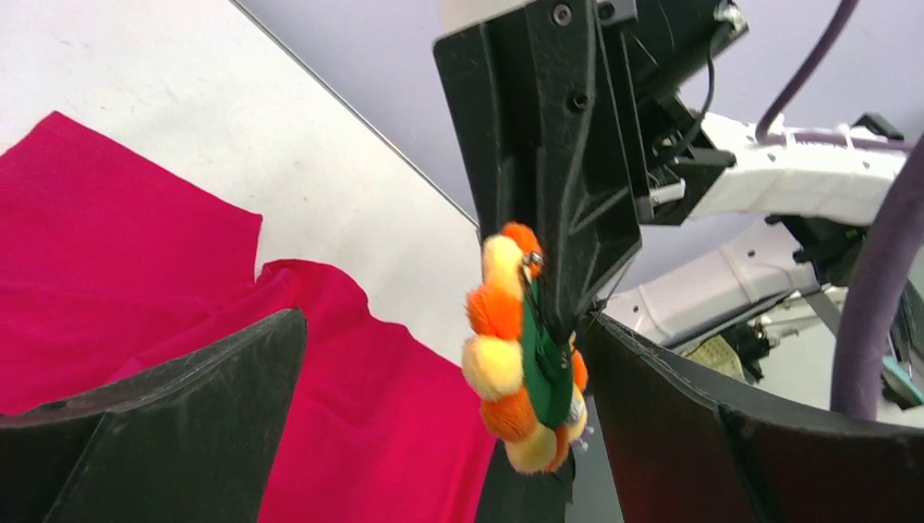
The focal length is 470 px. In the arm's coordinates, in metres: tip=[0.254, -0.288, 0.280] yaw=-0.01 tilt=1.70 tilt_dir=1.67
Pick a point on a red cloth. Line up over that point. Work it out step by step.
Red cloth: pixel (130, 288)
Where the gripper would land: (443, 320)
Offset right in the picture ≈ -0.102 m
Offset up in the picture ≈ 0.149 m
Picture right, in the arm's axes = (cos(yaw), sin(yaw)) = (cos(-0.01), sin(-0.01)) = (1.000, -0.010)
Picture up, in the arm's axes = (-sin(yaw), cos(yaw)) = (0.010, 1.000)
Move = offset right · picture right + offset up · picture up = -0.102 · (1.000, -0.010) + 0.149 · (0.010, 1.000) = (-0.101, 0.150) m
New position = tip + move = (0.254, -0.288) + (-0.101, 0.150) = (0.153, -0.138) m
Distance to move = √((-0.101)² + 0.150²) = 0.181 m
Lined up before the move (within 0.02 m)? 0.181 ≥ 0.02, so no
